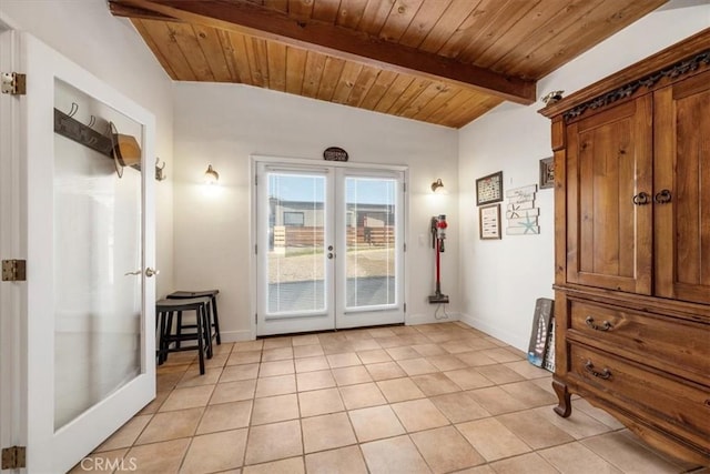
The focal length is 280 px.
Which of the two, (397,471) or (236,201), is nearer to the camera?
(397,471)

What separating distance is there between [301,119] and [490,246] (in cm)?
268

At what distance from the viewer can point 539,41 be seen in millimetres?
2191

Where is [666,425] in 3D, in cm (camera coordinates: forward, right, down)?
(131, 144, 87)

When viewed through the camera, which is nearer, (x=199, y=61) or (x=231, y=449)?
(x=231, y=449)

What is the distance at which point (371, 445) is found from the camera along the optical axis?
158cm

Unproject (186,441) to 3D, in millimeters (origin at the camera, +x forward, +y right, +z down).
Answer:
(1615, -956, 1161)

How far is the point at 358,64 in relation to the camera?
2.65m

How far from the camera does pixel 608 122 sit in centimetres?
154

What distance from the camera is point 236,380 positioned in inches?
91.3

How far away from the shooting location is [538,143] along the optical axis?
2660mm

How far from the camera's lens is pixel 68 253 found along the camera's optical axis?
5.01 feet

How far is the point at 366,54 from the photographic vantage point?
2.25 metres

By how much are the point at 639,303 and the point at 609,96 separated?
1.09 metres

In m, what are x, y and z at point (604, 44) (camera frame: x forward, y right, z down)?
(2.16, 1.90, -1.46)

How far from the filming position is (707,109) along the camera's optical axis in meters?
1.19

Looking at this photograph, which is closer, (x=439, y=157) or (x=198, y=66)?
(x=198, y=66)

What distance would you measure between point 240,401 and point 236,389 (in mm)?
190

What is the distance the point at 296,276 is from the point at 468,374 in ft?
6.66

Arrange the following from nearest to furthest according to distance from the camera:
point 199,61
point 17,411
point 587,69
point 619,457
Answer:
point 17,411, point 619,457, point 587,69, point 199,61

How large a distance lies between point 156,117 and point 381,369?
3098 mm

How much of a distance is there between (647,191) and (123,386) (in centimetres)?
312

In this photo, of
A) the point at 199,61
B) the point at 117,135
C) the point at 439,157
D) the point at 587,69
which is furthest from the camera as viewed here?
the point at 439,157
